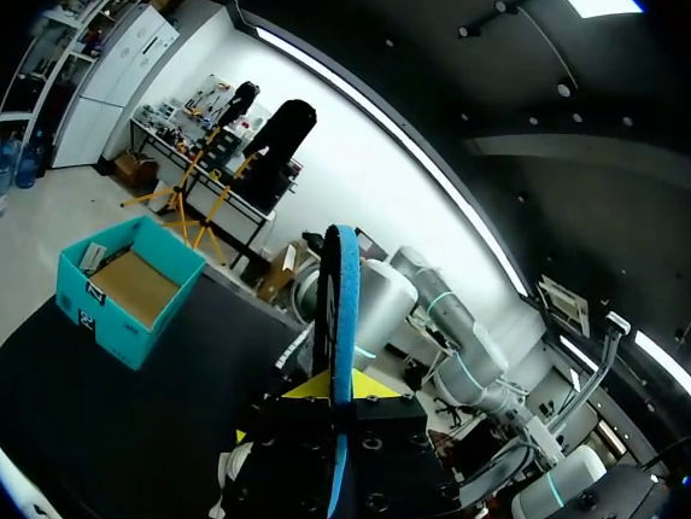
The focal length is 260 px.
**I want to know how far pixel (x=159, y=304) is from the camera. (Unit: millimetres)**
610

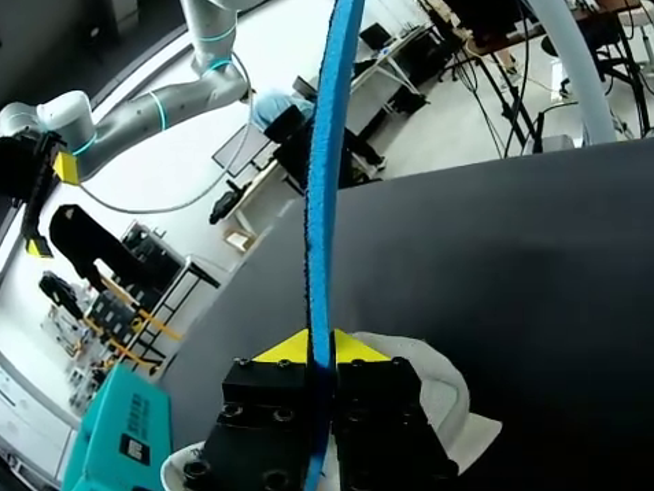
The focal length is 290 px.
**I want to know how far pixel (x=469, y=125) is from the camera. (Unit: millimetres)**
1961

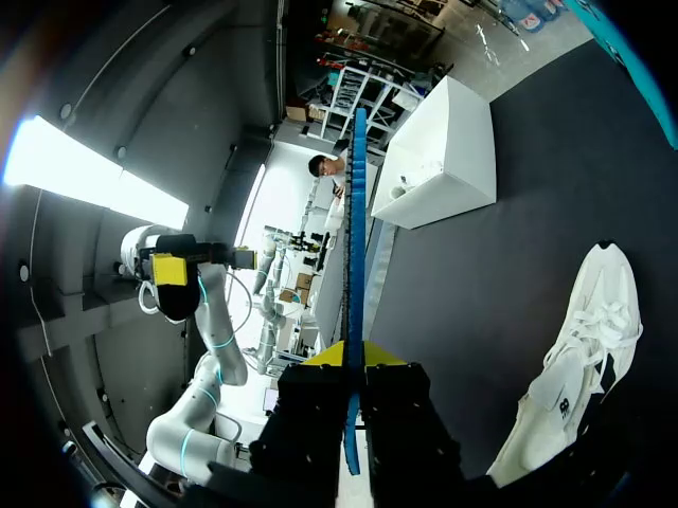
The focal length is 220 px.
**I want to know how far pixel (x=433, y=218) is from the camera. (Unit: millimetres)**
560

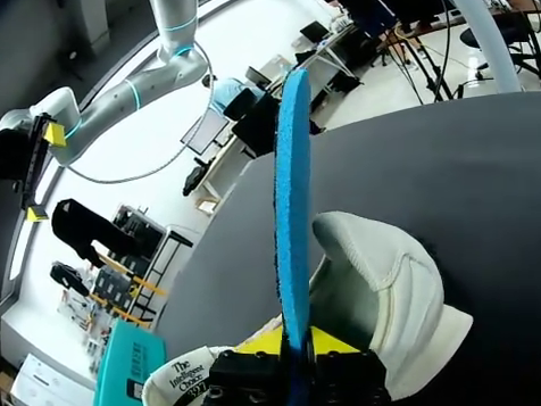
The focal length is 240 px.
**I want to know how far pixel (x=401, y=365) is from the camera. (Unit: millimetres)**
82

